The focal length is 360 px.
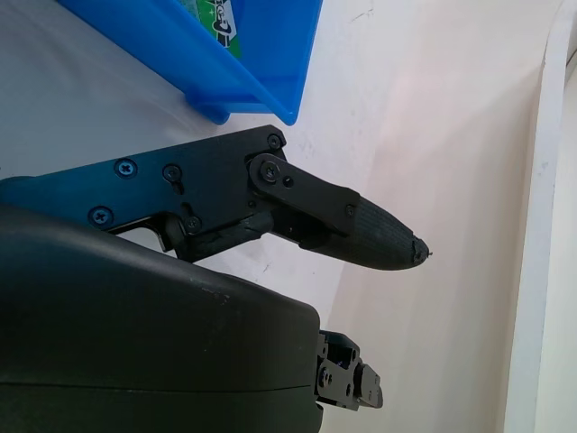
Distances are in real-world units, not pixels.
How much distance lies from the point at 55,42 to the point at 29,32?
0.012m

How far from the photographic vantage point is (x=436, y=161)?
30.31 inches

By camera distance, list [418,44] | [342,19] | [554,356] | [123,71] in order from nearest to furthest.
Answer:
[123,71] → [342,19] → [554,356] → [418,44]

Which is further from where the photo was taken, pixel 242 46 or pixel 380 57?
pixel 380 57

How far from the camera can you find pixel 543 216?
0.533 meters

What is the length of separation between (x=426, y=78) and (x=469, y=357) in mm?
618

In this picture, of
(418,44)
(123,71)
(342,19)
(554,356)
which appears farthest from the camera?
(418,44)

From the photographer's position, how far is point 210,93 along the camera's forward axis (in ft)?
0.776

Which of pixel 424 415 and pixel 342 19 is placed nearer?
pixel 342 19

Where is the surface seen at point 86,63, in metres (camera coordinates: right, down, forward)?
(-0.120, -0.088, 0.201)

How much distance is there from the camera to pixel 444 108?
793 millimetres

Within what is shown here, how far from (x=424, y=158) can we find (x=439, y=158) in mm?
33

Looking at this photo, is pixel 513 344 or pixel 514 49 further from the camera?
pixel 514 49

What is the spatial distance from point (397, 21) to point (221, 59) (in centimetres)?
50.9

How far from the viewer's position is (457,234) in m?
0.703

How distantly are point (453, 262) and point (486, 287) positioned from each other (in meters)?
0.074

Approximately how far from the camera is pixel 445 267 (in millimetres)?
696

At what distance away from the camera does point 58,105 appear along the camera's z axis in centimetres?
19.2

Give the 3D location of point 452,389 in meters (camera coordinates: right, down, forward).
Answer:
(0.279, 0.307, 0.629)

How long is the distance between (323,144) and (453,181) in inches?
16.46

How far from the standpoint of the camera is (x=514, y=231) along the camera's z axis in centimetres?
65.2

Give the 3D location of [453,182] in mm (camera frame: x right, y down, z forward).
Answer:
(330, -73, 737)

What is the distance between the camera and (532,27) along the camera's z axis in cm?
73.9
